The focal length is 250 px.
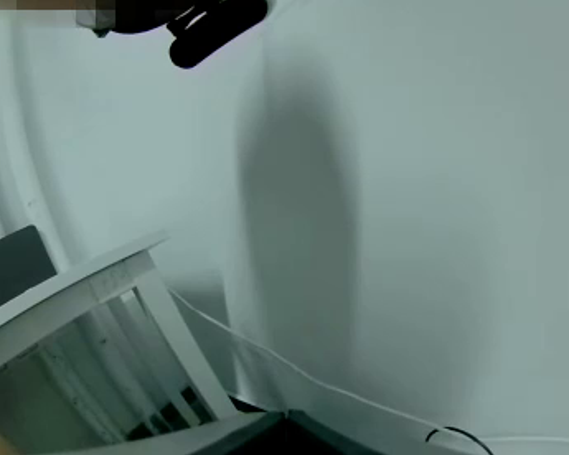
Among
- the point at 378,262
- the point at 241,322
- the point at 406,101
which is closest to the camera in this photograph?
the point at 406,101

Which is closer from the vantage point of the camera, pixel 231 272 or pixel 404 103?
pixel 404 103

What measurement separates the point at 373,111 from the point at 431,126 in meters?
0.071

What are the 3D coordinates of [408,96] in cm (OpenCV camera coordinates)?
(14.0, -15.8, 27.3)

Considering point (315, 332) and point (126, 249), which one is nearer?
point (126, 249)

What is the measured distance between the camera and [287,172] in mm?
393

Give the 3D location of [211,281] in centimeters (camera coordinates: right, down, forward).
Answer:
(-18.0, 12.7, 59.3)

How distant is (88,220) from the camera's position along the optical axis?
2.981ft

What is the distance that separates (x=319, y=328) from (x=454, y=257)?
10.91 inches

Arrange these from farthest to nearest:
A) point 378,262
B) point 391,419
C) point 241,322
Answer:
point 241,322 > point 391,419 > point 378,262

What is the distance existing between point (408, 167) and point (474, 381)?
351 millimetres

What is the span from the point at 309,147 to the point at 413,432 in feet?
1.948

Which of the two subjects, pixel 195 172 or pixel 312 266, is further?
pixel 195 172

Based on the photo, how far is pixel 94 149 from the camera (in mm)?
745

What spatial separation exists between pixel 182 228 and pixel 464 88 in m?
0.586

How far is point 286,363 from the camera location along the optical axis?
1.751 ft

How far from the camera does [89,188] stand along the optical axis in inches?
34.24

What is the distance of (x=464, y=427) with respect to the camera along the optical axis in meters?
0.311

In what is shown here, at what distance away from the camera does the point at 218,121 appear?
0.437 m

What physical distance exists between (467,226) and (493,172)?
71 mm

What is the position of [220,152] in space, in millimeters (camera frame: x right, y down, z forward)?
(-115, -138, 456)

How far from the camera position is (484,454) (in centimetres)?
28.4

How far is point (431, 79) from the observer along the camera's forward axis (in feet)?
0.829
